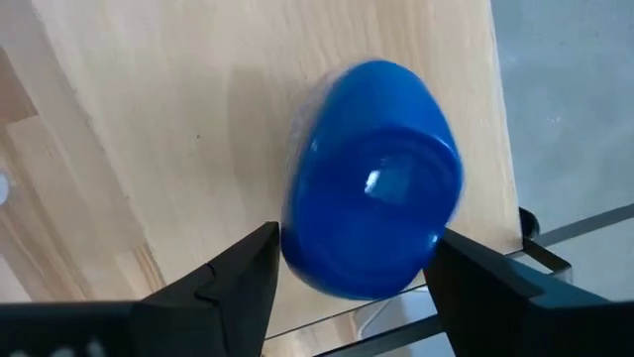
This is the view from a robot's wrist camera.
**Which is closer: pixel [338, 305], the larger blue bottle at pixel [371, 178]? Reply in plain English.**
Of pixel [338, 305] and the larger blue bottle at pixel [371, 178], the camera is closer to the larger blue bottle at pixel [371, 178].

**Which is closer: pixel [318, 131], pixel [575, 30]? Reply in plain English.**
Of pixel [318, 131] and pixel [575, 30], the camera is closer to pixel [318, 131].

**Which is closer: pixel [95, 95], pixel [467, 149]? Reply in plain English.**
Of pixel [95, 95] and pixel [467, 149], the camera is closer to pixel [95, 95].

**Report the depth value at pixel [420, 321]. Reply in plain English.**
The range from the camera to pixel [420, 321] is 0.157 m.

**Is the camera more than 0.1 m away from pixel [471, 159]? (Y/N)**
Y

